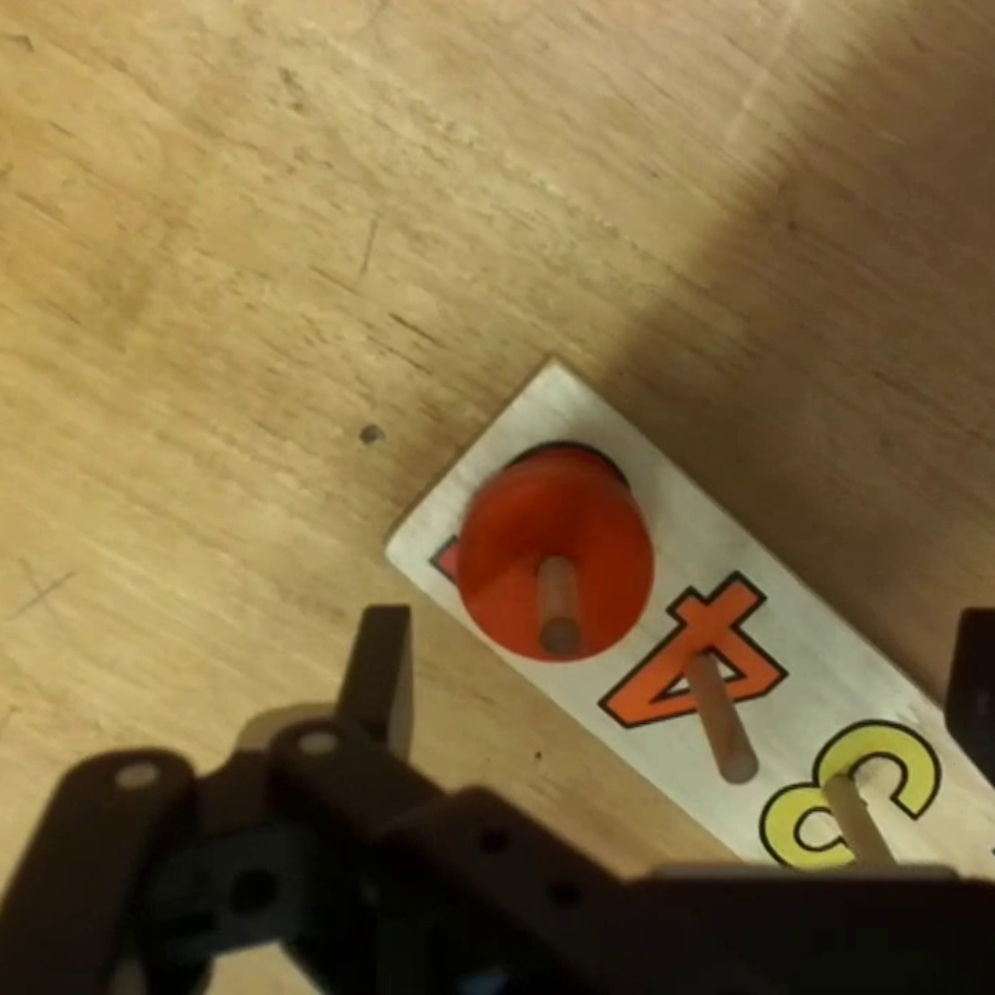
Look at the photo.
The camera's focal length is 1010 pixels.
Where the wooden board at [838, 716] is the reference, is the red circle at [554, 509] right or left of it in the photo?
a) right
b) left
b) left
In terms of width, is the red circle at [554, 509] larger than 7 centimeters?
a) Yes
b) No
b) No
Looking from the wooden board at [838, 716] in the image, is the red circle at [554, 509] up or down?
a) down
b) up
b) up
